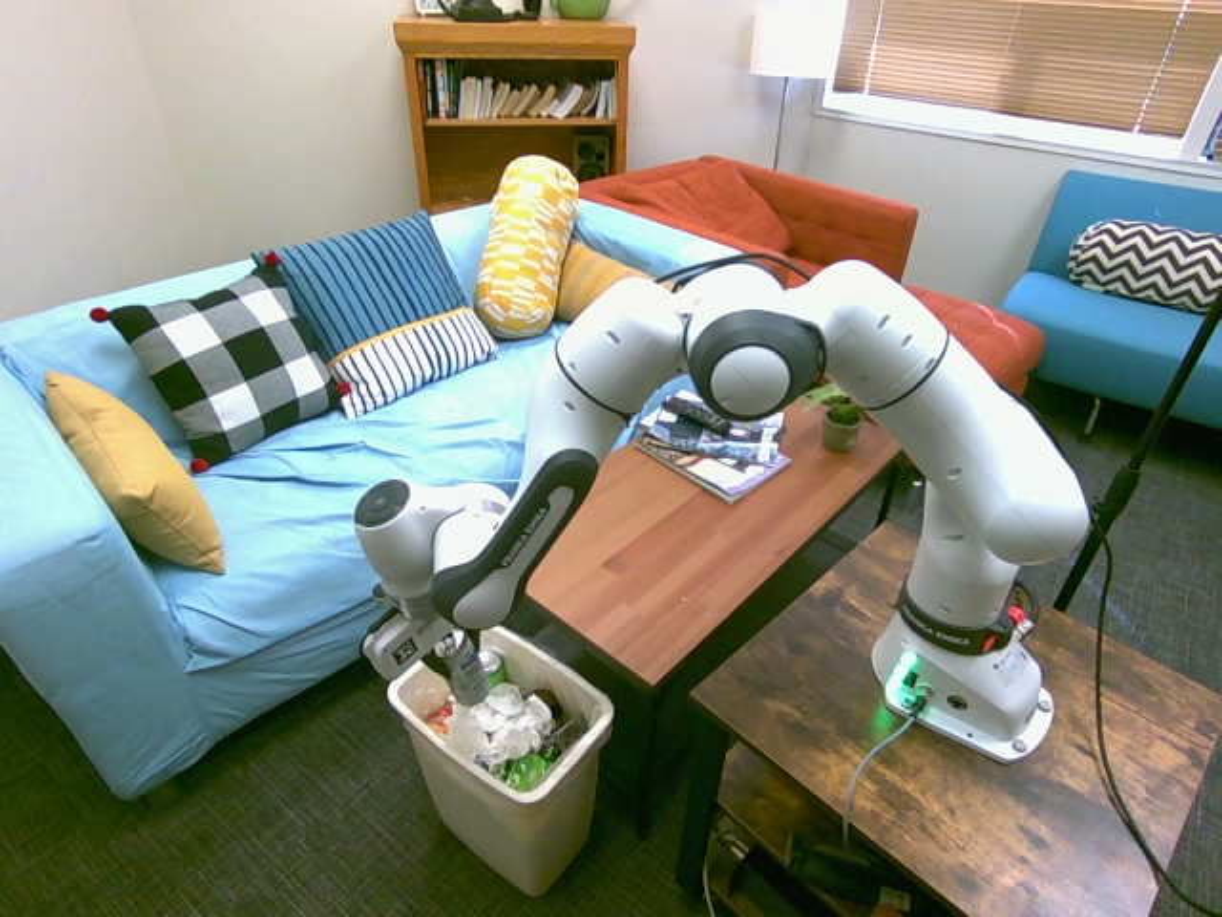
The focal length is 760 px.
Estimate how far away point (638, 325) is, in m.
0.724
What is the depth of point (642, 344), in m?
0.729
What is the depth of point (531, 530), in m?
0.783
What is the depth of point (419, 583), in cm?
90.2
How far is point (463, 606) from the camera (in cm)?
81.1
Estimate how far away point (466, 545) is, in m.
0.831
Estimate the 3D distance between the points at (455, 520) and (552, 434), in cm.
18.2
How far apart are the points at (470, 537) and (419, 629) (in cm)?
20.7
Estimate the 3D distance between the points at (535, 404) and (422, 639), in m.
0.387
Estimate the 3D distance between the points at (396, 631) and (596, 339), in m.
0.461
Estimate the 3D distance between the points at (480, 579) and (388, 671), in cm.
25.4
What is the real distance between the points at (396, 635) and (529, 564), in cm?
24.5
